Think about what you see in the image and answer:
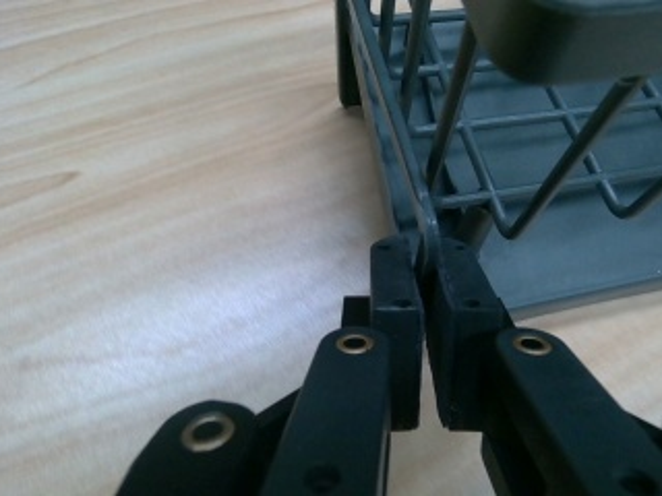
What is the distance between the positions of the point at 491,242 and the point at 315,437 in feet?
0.32

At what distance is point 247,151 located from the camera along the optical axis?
0.16m

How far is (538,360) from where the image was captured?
0.207 ft

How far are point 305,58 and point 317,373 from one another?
14.8cm

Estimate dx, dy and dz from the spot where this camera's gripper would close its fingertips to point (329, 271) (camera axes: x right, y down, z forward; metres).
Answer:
(-0.020, 0.000, 0.027)

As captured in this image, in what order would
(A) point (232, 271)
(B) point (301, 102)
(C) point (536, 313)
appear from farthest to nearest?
(B) point (301, 102)
(A) point (232, 271)
(C) point (536, 313)

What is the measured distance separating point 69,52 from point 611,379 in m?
0.22

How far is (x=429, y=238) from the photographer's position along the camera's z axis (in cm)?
8.7

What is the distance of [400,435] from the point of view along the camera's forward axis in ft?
0.39

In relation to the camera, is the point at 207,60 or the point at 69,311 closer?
the point at 69,311

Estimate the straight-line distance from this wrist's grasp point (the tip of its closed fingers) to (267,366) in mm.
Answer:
47

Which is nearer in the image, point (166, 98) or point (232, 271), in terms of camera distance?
point (232, 271)

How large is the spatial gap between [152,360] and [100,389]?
14mm

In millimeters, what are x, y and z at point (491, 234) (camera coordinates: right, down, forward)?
(50, -4, 134)

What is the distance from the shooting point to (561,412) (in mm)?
53

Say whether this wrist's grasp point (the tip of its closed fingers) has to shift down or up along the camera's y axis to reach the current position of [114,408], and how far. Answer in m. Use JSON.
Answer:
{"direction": "down", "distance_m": 0.034}

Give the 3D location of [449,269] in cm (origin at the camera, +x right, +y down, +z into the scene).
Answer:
(2.3, 0.4, 8.6)

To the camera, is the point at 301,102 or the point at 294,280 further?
the point at 301,102

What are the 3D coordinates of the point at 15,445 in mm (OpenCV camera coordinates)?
(-78, 49, 119)

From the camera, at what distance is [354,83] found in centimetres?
16.0

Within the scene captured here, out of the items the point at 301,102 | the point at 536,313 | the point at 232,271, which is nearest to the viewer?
the point at 536,313

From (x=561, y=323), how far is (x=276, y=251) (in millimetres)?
87

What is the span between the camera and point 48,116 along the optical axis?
16.7 cm

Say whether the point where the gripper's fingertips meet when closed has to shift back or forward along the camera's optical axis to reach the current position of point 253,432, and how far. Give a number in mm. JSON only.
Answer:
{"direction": "back", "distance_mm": 54}

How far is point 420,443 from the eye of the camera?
11.6 centimetres

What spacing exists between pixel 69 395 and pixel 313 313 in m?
0.07

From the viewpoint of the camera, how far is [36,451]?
119 mm
